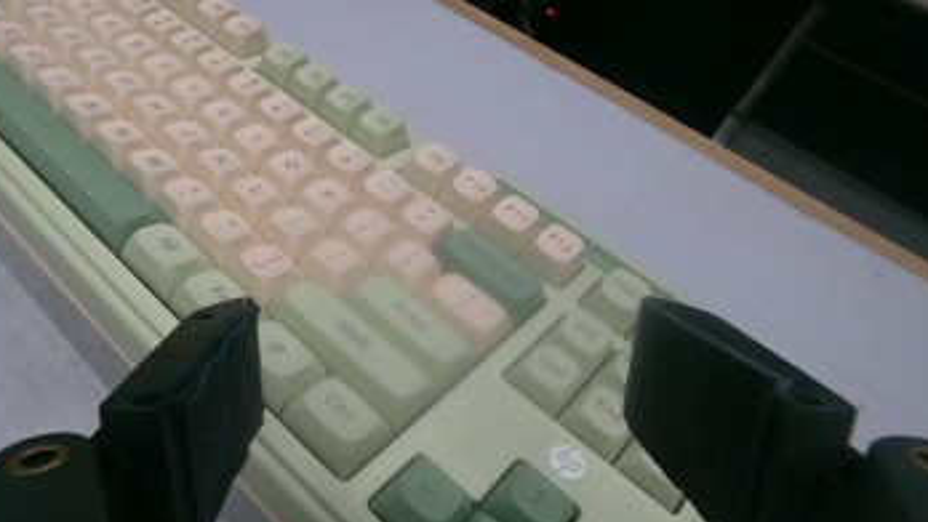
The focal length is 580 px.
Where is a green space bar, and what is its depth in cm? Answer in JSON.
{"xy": [76, 171], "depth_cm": 17.7}
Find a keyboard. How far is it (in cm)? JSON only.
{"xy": [198, 169], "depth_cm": 19.3}
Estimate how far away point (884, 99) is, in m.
1.253
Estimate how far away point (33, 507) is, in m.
0.058
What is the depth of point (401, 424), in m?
0.148
